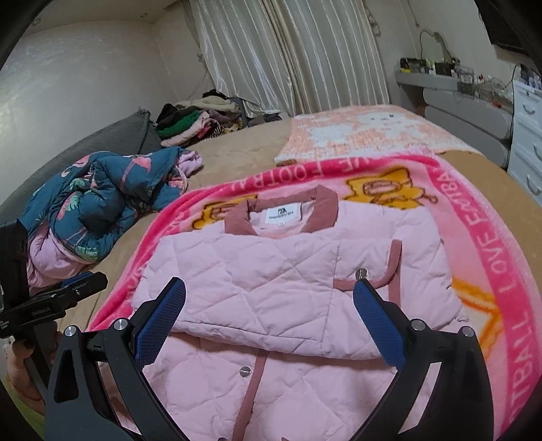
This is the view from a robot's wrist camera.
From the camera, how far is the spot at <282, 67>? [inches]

About 76.0 in from the camera.

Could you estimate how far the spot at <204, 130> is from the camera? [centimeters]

I'd say 180.4 cm.

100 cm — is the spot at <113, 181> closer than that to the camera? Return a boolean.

true

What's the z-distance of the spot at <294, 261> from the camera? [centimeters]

The depth is 25.2 cm.

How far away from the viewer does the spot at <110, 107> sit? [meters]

Close to 1.407 m.

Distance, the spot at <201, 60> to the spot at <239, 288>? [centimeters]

It comes to 298.0 cm.

